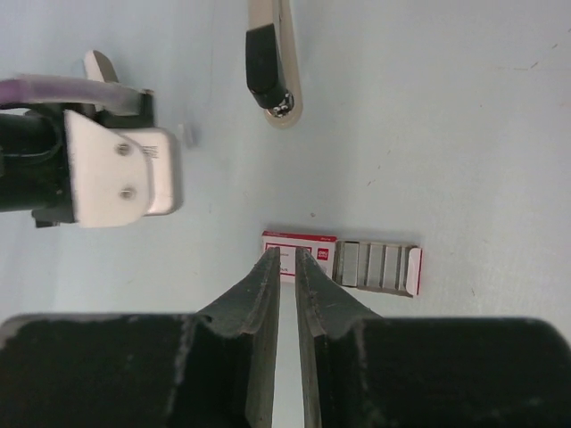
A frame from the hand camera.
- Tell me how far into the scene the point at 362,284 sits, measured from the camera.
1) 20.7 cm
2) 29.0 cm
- 2) 29.0 cm
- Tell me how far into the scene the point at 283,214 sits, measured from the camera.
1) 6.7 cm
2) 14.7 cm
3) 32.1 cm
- 3) 32.1 cm
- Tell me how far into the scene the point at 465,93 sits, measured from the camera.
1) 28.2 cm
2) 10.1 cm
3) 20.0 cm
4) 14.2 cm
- 1) 28.2 cm
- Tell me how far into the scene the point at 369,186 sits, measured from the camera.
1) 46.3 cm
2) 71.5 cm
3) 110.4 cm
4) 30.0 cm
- 4) 30.0 cm
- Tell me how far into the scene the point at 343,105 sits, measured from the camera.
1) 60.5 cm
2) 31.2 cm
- 2) 31.2 cm
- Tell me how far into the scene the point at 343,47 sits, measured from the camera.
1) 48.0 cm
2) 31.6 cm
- 2) 31.6 cm
